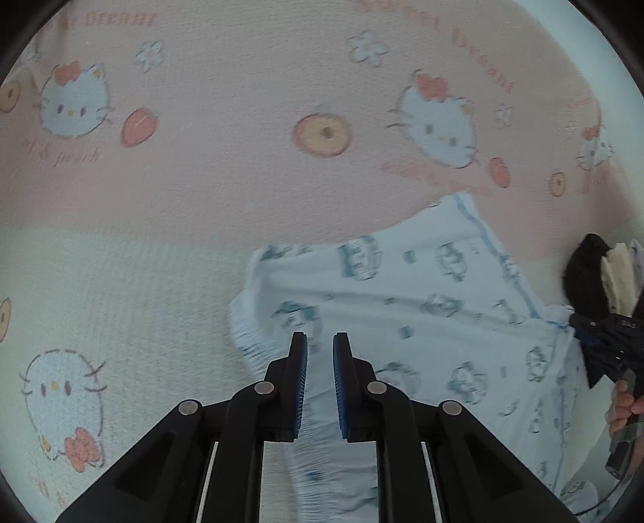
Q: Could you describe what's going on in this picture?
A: A dark two-fingered gripper reaches over a pink and cream cloth printed with white cartoon cats, strawberries and flowers. A pale cloth with blue cartoon prints lies crumpled beneath it. At the right edge, a hand holds another dark device near a small pile of dark and light fabric.
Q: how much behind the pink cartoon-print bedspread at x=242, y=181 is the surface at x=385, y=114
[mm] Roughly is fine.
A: 38 mm
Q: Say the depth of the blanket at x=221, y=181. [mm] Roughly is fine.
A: 225 mm
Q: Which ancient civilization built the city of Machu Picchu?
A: The Inca built Machu Picchu in the 15th century.
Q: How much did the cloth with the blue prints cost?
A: The photo can't tell me that.
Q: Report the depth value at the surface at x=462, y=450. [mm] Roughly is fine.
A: 46 mm
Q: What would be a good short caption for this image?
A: A black gripper hovers over a pale blue-printed cloth on a cartoon-cat bedspread.
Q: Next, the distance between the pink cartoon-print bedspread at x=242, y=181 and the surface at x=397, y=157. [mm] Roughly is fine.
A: 192 mm
